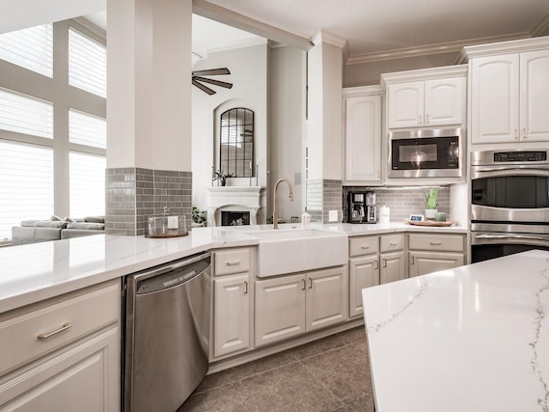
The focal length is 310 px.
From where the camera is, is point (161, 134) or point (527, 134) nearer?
point (161, 134)

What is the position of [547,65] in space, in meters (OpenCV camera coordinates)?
(2.31, -1.19, 2.59)

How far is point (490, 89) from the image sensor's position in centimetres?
274

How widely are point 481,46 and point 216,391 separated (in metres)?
3.48

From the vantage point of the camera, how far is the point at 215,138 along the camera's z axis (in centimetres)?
644

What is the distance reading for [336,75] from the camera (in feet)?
10.6

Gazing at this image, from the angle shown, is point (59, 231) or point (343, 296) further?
point (59, 231)

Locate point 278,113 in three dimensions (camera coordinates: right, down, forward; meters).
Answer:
(0.08, -1.83, 6.05)

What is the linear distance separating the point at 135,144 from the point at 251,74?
14.9ft

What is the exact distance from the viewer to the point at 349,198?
3.36 m

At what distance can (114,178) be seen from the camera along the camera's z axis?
2.12m

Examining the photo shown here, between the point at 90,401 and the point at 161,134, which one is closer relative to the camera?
the point at 90,401

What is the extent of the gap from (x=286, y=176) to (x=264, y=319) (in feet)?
13.2

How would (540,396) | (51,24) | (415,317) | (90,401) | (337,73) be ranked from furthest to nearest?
(51,24) > (337,73) > (90,401) > (415,317) > (540,396)

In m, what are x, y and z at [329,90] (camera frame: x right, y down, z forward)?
(0.58, -1.21, 3.21)

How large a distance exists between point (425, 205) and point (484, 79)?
1.33m

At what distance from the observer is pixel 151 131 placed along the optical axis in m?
2.16

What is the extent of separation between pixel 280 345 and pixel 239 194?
12.9 feet

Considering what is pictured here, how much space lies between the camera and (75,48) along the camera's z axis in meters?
5.78

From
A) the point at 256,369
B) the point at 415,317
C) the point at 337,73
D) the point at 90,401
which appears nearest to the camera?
the point at 415,317

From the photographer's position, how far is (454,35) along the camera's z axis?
3.23 meters

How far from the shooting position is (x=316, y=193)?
3253 millimetres

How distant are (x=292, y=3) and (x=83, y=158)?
16.9 ft
